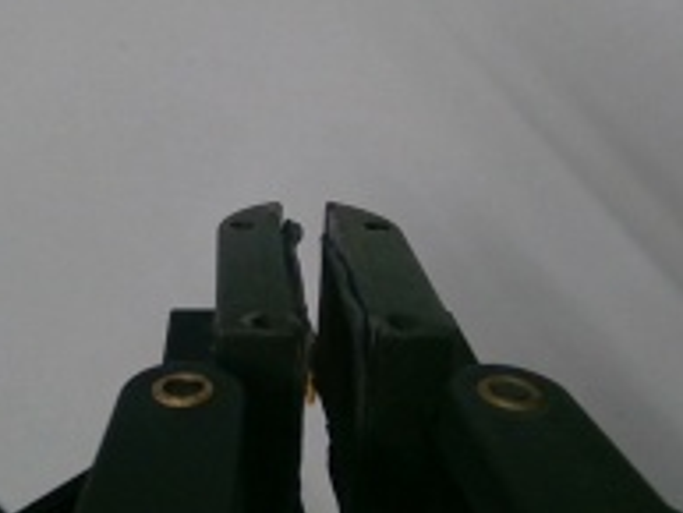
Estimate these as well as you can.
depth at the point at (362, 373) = 79mm.
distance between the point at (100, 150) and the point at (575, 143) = 119mm.
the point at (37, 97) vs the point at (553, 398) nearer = The point at (553, 398).
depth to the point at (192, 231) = 189mm.
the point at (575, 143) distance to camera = 182mm.
